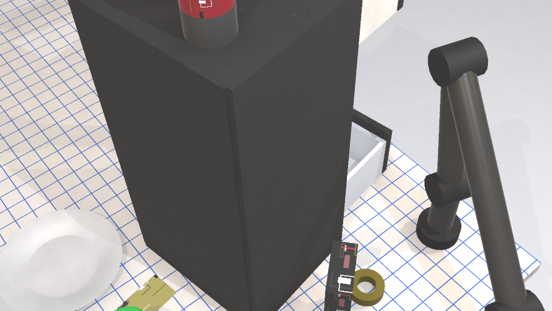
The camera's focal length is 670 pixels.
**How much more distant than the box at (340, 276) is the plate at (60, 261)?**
The plate at (60, 261) sits 22.7 centimeters further back.

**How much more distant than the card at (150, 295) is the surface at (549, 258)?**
The surface at (549, 258) sits 82.6 centimeters further back.

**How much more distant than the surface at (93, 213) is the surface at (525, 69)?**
The surface at (525, 69) sits 125.4 centimeters further back.

